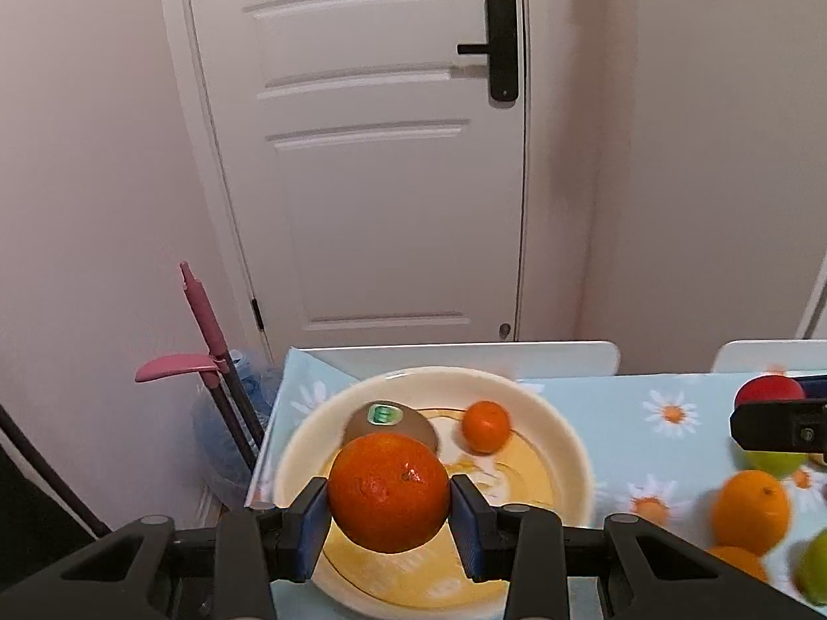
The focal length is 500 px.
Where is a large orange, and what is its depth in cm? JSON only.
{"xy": [388, 492], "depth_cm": 13.0}
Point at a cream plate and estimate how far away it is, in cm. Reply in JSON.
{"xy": [563, 448], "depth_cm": 32.0}
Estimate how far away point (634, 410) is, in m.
0.37
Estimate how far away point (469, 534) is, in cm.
11.1
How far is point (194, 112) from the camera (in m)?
1.03
